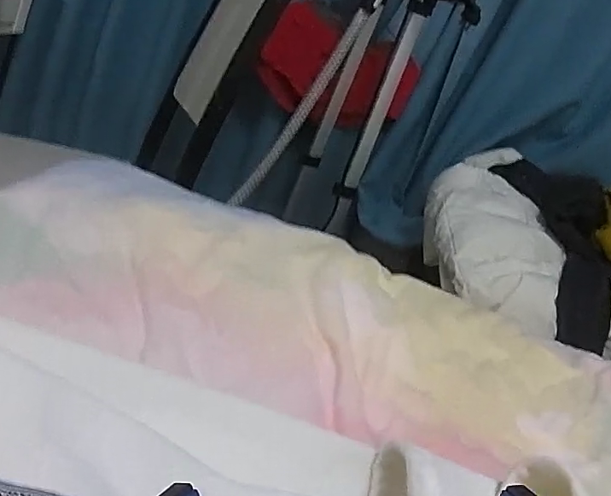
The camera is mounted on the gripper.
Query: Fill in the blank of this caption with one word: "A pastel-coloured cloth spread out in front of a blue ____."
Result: Curtain
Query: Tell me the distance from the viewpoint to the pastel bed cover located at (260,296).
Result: 0.47 meters
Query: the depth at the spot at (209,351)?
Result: 0.40 meters
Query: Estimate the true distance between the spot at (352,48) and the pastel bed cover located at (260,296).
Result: 1.07 meters
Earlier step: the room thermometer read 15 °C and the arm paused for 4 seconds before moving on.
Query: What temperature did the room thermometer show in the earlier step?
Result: The room thermometer showed 15 °C.
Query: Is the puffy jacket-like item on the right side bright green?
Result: No, it is white with a black section.
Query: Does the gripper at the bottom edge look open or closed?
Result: It looks open, with its two tips well apart.
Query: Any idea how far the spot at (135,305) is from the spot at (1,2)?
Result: 1.33 meters
